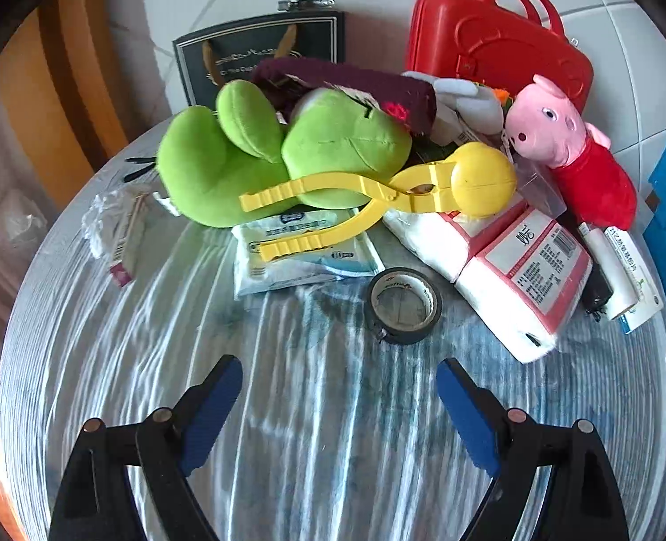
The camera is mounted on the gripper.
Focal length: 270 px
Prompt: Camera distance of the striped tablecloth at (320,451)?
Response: Around 0.143 m.

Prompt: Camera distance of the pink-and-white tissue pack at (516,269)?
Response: Around 0.157 m.

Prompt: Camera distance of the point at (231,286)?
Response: Around 0.210 m.

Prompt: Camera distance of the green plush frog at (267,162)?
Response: Around 0.186 m.

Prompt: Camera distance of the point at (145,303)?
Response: Around 0.202 m.

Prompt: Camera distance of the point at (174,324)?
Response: Around 0.191 m.

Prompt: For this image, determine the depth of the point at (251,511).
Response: Around 0.116 m.

